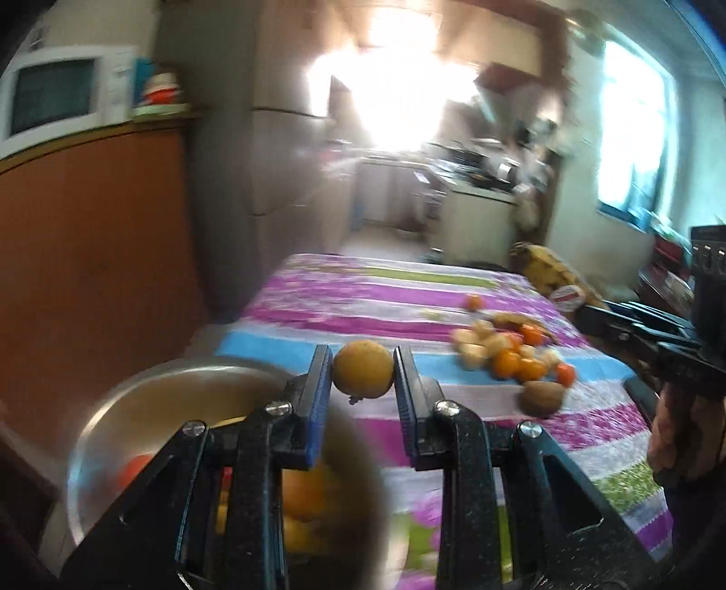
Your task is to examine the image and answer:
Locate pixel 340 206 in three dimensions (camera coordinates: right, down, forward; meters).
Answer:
(-0.151, -0.657, 2.169)

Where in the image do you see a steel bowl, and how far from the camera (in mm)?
(150, 400), 205 mm

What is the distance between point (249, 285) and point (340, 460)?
2.833ft

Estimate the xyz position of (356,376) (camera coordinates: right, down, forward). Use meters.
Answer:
(-0.001, 0.034, 0.105)

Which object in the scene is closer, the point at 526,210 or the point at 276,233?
the point at 276,233

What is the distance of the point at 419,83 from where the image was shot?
2.66 m

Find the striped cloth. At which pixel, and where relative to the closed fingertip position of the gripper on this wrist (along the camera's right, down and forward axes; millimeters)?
[363, 295], offset (9, -21, 388)

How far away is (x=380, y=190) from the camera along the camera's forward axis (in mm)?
2961

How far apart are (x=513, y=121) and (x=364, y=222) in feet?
6.49

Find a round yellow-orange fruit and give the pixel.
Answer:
(363, 370)

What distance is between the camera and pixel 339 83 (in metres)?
2.35

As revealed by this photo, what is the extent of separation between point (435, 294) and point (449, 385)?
0.23m

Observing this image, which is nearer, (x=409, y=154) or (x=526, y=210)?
(x=526, y=210)

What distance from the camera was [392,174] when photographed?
2.85 meters

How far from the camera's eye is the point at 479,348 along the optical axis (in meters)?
0.36

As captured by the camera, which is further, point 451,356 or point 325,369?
point 451,356

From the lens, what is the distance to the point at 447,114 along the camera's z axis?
2750 mm

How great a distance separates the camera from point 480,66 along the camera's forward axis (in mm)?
1294

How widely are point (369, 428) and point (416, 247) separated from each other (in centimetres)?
244.5

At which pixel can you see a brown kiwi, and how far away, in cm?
(542, 397), 26.8 cm

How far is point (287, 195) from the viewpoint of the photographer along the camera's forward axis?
978 millimetres
